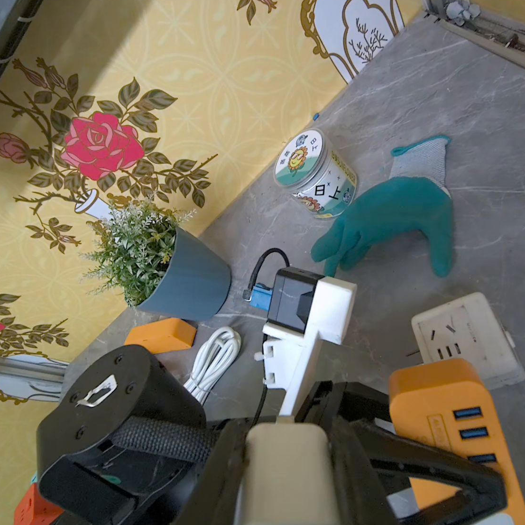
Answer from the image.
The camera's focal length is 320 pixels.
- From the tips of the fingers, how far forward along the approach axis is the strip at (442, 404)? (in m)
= 0.043
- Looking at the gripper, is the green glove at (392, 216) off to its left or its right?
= right
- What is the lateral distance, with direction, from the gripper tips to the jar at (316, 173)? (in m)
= 0.043 to the right
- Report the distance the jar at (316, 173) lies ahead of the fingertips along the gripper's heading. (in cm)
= 32.9
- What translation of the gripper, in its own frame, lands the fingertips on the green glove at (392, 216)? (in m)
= 0.119 to the right, 0.030 down and 0.263 forward
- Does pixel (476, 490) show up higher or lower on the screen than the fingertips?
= lower
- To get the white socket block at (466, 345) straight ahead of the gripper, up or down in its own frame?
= down
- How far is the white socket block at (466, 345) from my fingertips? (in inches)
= 7.6
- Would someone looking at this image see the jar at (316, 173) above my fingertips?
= yes
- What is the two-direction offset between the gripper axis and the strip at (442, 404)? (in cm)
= 7.5 to the right and 3.7 down
